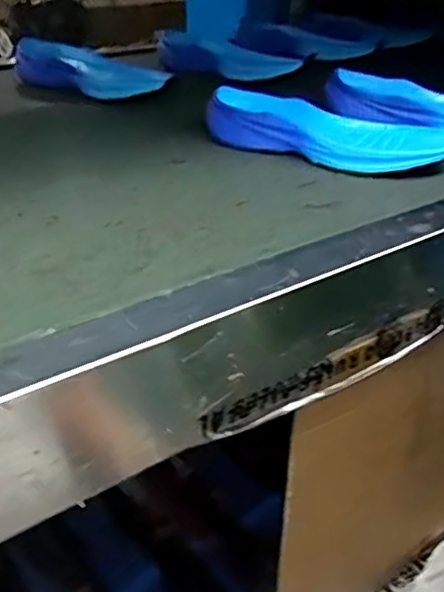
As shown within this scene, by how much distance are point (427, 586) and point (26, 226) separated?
1.696 ft

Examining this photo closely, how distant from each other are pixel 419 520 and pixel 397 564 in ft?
0.176

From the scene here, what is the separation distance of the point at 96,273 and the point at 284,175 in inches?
9.33

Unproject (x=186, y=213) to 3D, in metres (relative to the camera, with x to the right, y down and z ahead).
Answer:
(-0.029, -0.066, 0.516)

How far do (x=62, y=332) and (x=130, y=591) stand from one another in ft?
1.558

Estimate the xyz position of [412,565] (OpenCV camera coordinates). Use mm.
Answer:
(203, 287, 654)

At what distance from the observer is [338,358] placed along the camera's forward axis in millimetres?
461

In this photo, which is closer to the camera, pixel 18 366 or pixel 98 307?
pixel 18 366

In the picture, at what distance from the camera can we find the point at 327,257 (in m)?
0.430

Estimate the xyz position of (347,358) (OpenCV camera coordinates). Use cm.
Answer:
(9.3, 4.7, 46.5)

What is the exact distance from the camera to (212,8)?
129.2cm

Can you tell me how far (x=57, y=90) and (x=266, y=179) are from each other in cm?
36.9

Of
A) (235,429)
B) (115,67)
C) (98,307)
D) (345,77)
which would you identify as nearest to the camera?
(98,307)

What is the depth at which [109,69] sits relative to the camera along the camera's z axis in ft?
2.679

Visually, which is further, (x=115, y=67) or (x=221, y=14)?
(x=221, y=14)

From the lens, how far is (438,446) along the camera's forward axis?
66.1cm

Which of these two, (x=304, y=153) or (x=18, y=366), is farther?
(x=304, y=153)

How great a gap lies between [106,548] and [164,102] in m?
0.542

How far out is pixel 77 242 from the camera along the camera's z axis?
1.532 feet

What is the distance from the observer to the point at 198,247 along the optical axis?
18.35 inches

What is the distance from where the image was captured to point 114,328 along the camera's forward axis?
0.353m

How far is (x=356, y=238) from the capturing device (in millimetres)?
451

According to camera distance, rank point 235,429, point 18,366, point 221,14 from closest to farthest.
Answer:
point 18,366
point 235,429
point 221,14
